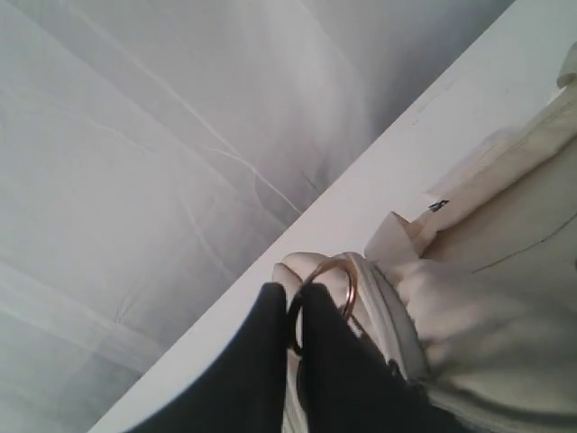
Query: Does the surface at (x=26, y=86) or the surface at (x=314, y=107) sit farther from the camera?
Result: surface at (x=314, y=107)
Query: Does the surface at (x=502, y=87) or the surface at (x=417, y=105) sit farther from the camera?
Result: surface at (x=417, y=105)
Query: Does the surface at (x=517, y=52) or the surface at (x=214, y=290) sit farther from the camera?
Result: surface at (x=214, y=290)
